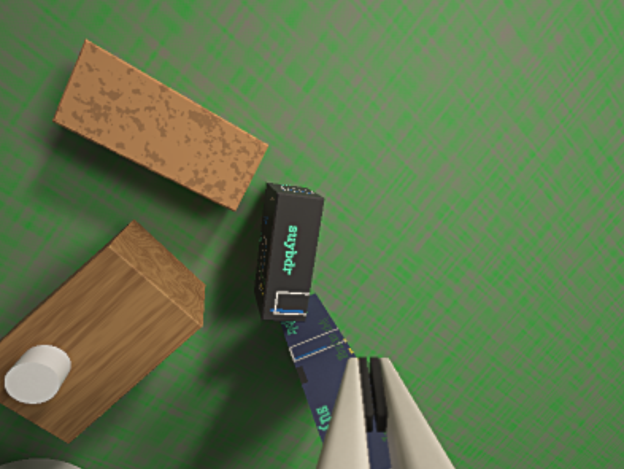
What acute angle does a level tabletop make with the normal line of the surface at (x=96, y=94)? 90°
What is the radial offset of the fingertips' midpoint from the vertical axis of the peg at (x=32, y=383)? 11.2 cm
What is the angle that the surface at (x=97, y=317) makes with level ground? 0°
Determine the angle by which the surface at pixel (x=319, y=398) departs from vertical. 0°
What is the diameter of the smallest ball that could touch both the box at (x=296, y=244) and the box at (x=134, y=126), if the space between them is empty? 1.0 cm
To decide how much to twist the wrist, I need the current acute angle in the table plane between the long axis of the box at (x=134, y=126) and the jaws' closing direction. 31°
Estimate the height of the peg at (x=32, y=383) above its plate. 1.3 cm
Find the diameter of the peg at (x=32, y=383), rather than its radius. 1.8 cm
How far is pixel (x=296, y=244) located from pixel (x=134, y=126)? 8.3 cm
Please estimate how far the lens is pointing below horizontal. 71°
